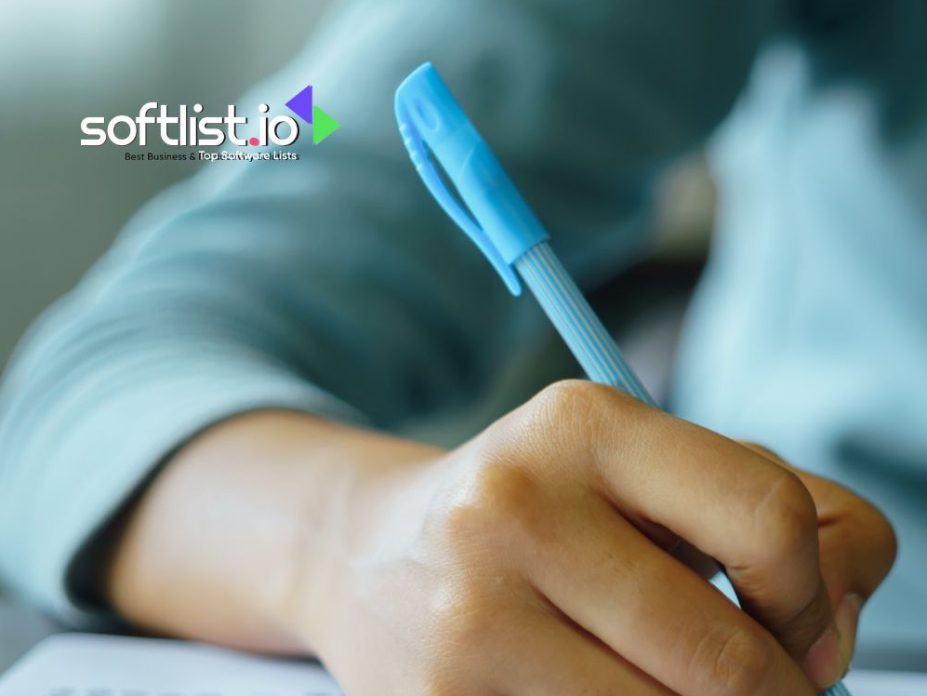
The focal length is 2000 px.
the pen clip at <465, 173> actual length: 0.042 metres
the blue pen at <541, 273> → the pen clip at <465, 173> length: 0.022 metres
